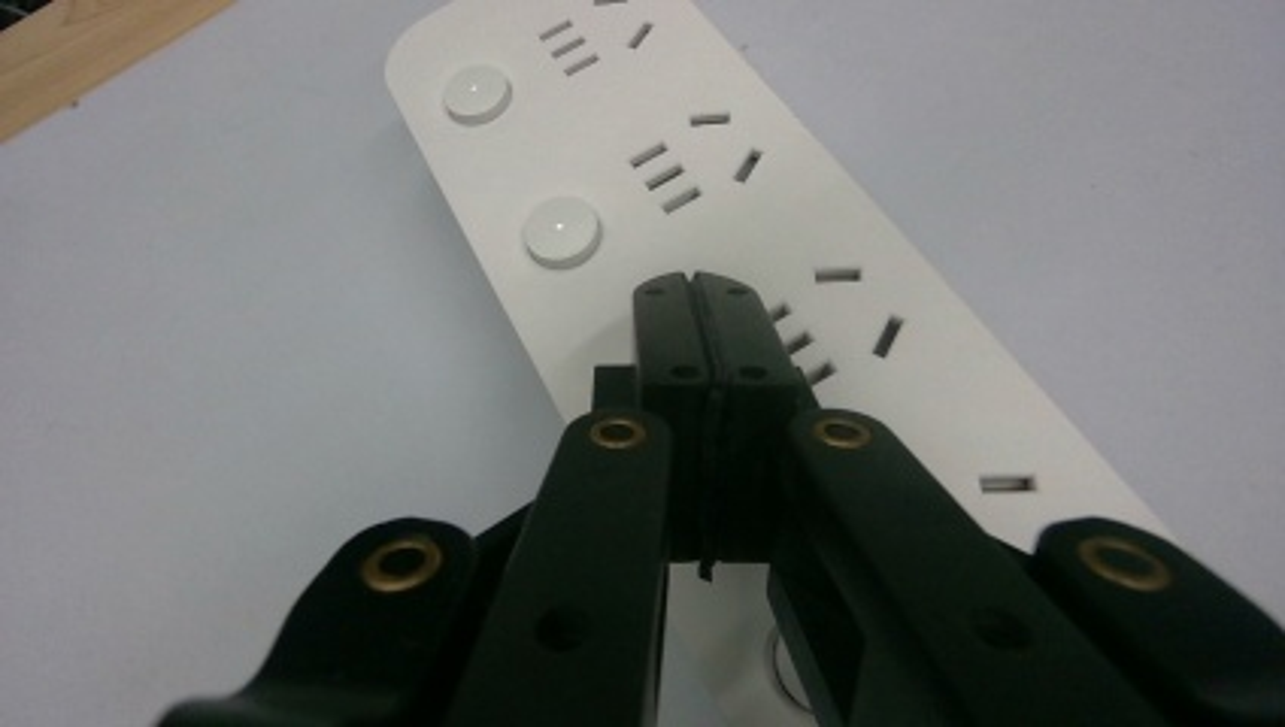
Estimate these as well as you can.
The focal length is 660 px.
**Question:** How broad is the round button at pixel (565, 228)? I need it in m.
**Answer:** About 0.014 metres

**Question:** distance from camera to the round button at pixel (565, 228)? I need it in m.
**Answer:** About 0.124 metres

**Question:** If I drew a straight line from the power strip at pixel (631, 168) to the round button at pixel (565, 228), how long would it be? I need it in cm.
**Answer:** About 1.9 centimetres

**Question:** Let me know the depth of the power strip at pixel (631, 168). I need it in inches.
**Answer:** About 5.1 inches

